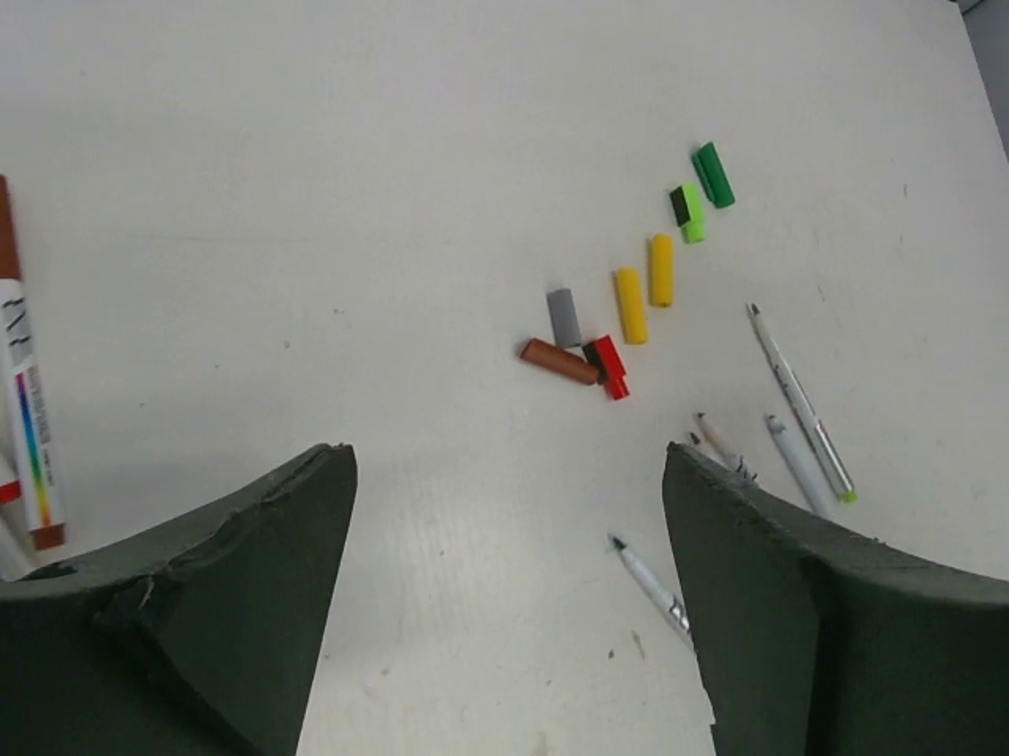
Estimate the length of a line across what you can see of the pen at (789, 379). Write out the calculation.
Actual size ≈ 13.5 cm
Edge pixels: (751, 304), (850, 501)
Size in the image = √((850 - 751)² + (501 - 304)²) = 220 px
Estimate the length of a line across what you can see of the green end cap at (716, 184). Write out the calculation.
Actual size ≈ 4.0 cm
Edge pixels: (702, 149), (725, 207)
Size in the image = √((725 - 702)² + (207 - 149)²) = 62 px
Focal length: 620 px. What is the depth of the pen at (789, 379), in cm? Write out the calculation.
Distance from the camera = focal length × actual size / size in the image = 620 × 13.5 / 220 = 38.0 cm
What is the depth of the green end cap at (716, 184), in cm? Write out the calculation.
Distance from the camera = focal length × actual size / size in the image = 620 × 4.0 / 62 = 40.0 cm
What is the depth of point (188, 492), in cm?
24.2
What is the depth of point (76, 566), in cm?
7.6
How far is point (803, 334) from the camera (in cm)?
39.9
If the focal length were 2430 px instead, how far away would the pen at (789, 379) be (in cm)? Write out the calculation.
Distance from the camera = focal length × actual size / size in the image = 2430 × 13.5 / 220 = 149.1 cm
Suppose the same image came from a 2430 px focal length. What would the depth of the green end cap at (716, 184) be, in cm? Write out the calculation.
Distance from the camera = focal length × actual size / size in the image = 2430 × 4.0 / 62 = 156.8 cm
